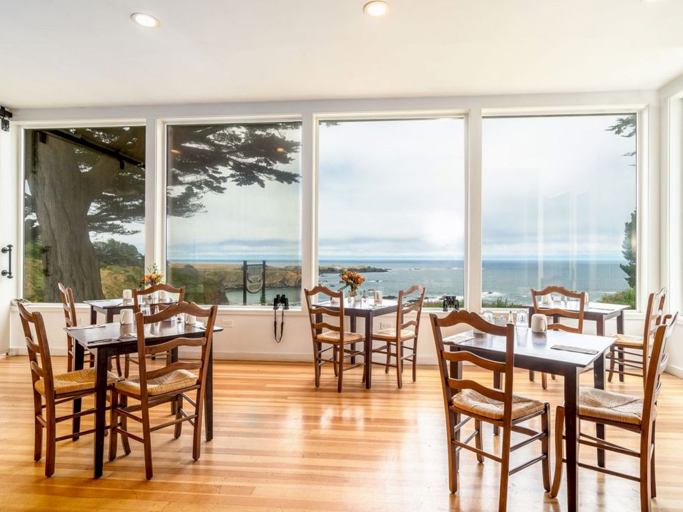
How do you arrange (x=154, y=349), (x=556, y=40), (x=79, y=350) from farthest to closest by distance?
1. (x=556, y=40)
2. (x=79, y=350)
3. (x=154, y=349)

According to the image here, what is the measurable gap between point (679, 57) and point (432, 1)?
117 inches

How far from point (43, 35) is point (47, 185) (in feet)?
9.78

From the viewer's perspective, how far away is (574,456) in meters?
2.16

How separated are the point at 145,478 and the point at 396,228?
161 inches

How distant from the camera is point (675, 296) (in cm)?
477

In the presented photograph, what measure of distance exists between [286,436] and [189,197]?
4.03m

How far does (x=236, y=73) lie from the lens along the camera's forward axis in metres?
4.78

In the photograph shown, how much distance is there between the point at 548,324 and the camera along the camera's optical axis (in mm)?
4015

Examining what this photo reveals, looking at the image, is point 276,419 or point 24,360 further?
point 24,360

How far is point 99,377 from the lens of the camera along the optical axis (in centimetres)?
273

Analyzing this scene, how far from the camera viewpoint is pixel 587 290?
5.31 metres

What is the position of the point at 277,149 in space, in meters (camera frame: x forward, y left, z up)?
(5.89, 0.90, 1.53)

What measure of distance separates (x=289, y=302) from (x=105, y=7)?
3783mm

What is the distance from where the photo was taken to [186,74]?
4.83 meters

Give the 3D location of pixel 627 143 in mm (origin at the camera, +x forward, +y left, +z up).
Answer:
(5198, -3777, 1483)

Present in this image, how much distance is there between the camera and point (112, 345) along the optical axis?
8.84ft

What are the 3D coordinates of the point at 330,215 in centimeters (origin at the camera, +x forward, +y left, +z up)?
(581, 15, 57)

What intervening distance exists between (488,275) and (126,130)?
219 inches

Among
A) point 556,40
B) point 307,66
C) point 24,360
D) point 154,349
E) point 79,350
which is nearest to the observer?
point 154,349

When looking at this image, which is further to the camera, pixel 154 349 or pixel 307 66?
pixel 307 66

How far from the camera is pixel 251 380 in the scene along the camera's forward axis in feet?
15.5

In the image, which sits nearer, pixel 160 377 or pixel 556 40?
pixel 160 377
